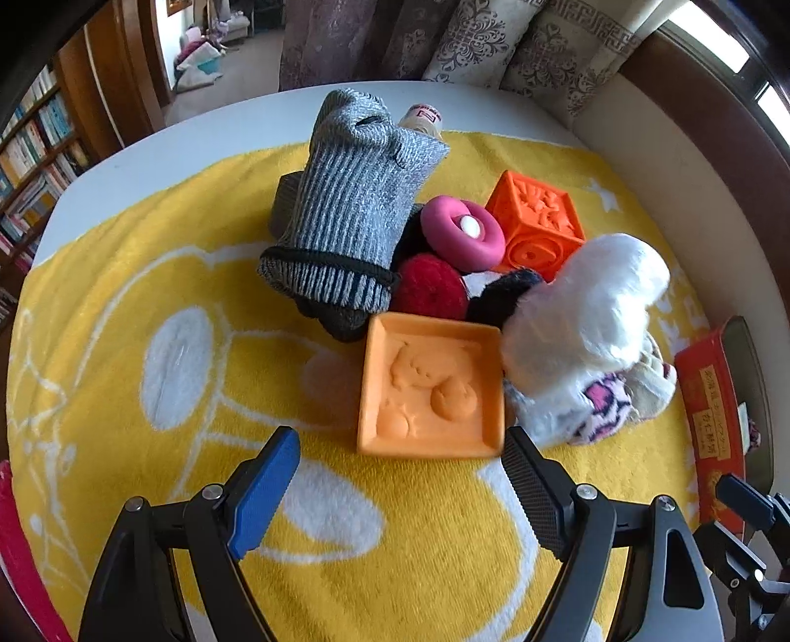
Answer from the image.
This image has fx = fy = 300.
which of the orange box at 432,380 and the yellow blanket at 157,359 does the camera see from farther away
Answer:
the yellow blanket
Between the red pompom and the grey cloth at 366,170, which is nearer the lens?
Answer:
the grey cloth
What's the orange box at 432,380's width?
Answer:
5.3 cm
